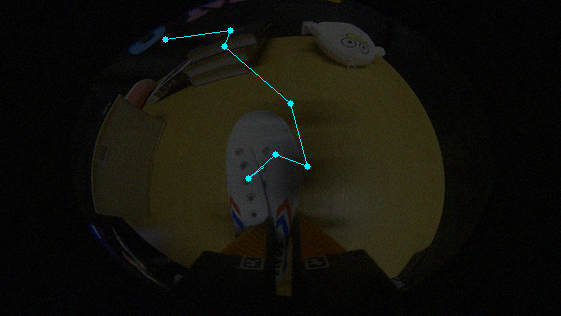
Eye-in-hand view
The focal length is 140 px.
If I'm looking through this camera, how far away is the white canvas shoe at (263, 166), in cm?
12.9 cm, roughly.
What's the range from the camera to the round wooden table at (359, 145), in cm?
It's 17.6 cm away.
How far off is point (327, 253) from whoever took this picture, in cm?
Roughly 7.6 cm.
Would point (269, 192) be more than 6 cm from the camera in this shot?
Yes.
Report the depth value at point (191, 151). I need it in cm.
Roughly 21.8 cm from the viewpoint.
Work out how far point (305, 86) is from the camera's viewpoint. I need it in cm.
The camera is 21.6 cm from point (305, 86).
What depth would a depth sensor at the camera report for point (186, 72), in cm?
Maybe 20.7 cm.
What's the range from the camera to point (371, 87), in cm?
20.0 cm, roughly.
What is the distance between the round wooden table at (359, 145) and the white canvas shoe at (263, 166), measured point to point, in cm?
My estimate is 13.3 cm.
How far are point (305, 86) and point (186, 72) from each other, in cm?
Around 28.2 cm, point to point.
